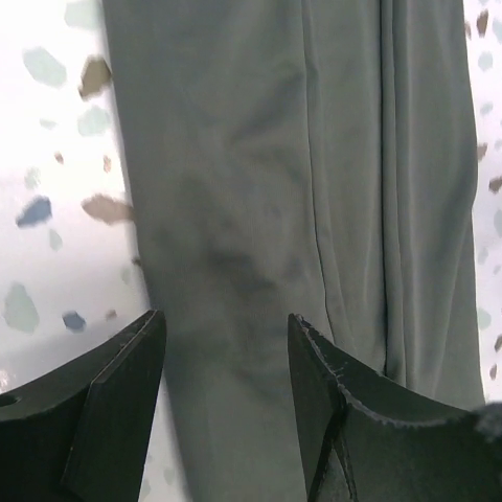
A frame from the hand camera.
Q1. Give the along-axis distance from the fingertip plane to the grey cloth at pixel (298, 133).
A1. Approximately 11.3 cm.

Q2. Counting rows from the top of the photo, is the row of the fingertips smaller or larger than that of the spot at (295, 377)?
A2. The row number is smaller for the fingertips.

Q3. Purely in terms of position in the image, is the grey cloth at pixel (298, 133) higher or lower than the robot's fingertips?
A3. The grey cloth at pixel (298, 133) is higher in the image.

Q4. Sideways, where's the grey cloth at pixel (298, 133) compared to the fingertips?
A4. That's 3.6 cm to the right.

